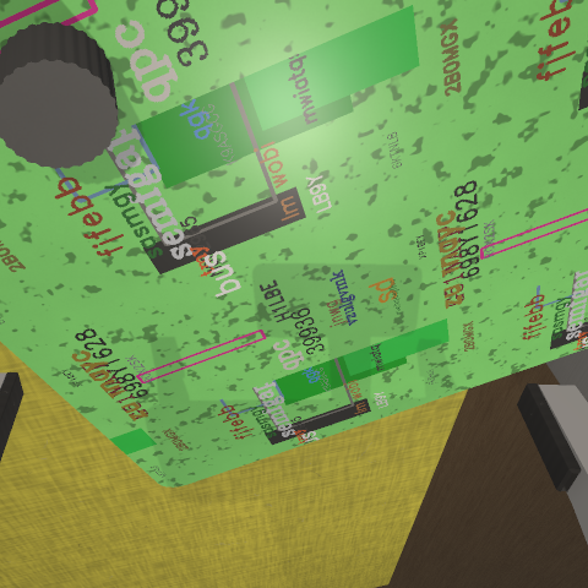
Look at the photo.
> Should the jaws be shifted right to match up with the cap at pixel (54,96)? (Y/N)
N
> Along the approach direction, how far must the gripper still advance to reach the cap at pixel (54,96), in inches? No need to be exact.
Roughly 3 in ahead of the tips.
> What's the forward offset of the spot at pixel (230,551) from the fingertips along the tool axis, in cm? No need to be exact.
19 cm in the pointing direction.
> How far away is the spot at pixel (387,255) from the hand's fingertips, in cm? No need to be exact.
Close to 18 cm.
